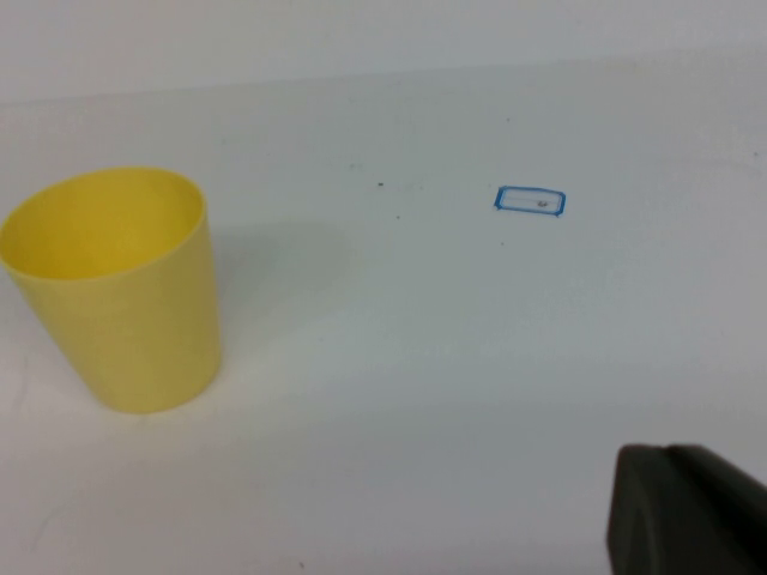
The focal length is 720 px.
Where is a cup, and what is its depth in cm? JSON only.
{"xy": [108, 254], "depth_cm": 33.3}
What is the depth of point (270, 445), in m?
0.309
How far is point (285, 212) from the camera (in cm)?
43.4
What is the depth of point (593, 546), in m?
0.267
